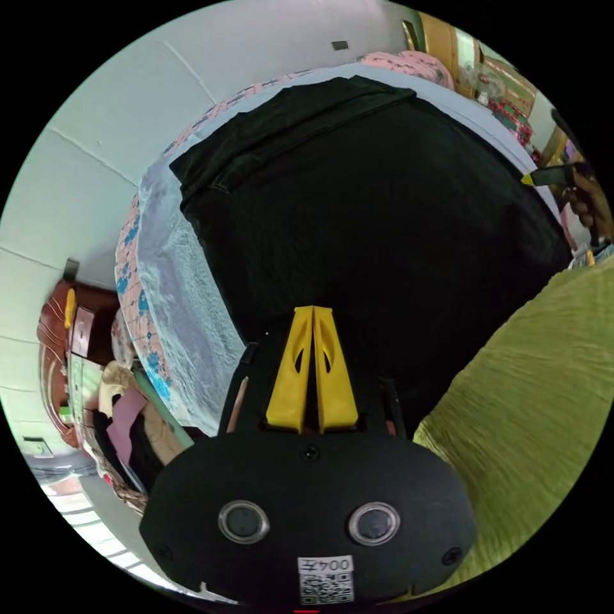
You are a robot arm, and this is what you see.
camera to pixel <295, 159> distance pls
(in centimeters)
About 30.2 cm.

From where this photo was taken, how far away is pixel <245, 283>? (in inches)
About 11.1 in.

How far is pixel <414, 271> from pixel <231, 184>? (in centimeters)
About 39.8 cm.

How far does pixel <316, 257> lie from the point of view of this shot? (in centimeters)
About 26.4 cm.

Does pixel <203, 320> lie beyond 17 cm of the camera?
Yes.

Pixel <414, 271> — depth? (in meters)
About 0.231 m.

